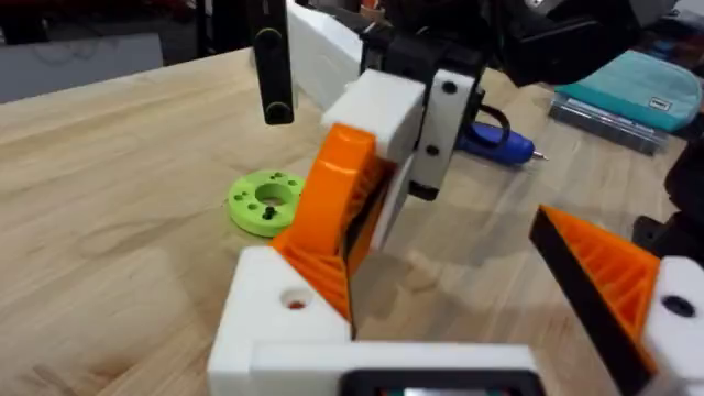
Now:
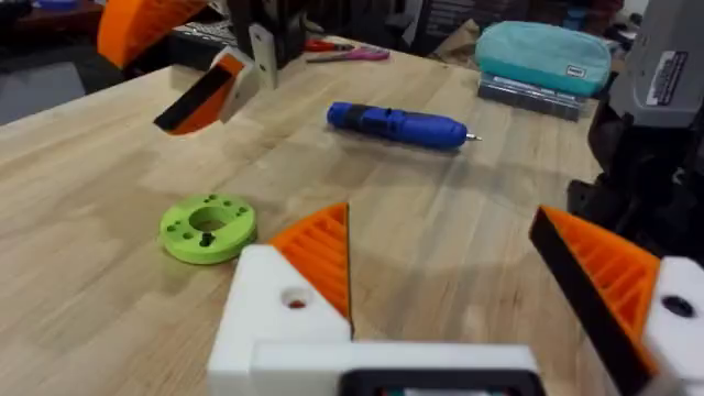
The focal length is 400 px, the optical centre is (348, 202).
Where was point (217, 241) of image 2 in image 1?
[277, 216]
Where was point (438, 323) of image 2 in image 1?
[482, 333]
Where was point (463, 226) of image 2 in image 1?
[518, 242]
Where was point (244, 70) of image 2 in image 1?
hidden
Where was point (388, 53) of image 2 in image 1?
hidden
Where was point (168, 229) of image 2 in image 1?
[235, 198]
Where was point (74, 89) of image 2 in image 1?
[156, 59]
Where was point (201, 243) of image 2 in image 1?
[264, 216]
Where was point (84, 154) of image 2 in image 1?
[166, 118]
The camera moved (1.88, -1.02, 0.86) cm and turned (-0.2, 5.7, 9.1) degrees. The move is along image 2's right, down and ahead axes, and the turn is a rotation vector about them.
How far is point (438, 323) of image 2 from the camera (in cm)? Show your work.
Same point in image 1: (482, 333)
Lens distortion: small
Corrected for the turn = (482, 333) rotated by (0.2, -5.7, -9.1) degrees = (457, 309)
Parallax in x = 457 - 438 = 19 px
Pixels from centre = 457 - 348 = 109 px
Depth = (focal length × move right - pixels from centre × move ahead) / parallax = (400 × 1.88 - 109 × 0.86) / 19 = (752 - 93.74) / 19 = 658.26 / 19 = 34.6 cm
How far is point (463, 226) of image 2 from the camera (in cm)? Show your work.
Same point in image 1: (518, 242)
Lens distortion: small
Corrected for the turn = (518, 242) rotated by (0.2, -5.7, -9.1) degrees = (477, 216)
Parallax in x = 477 - 463 = 14 px
Pixels from centre = 477 - 348 = 129 px
Depth = (focal length × move right - pixels from centre × move ahead) / parallax = (400 × 1.88 - 129 × 0.86) / 14 = (752 - 110.94) / 14 = 641.06 / 14 = 45.8 cm
